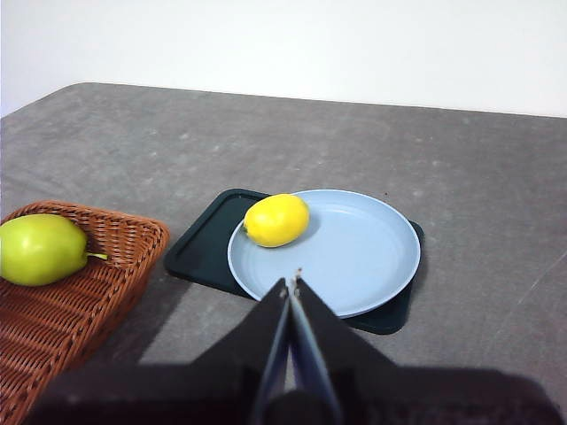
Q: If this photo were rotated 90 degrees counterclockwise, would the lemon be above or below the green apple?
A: above
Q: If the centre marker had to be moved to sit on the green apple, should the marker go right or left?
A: left
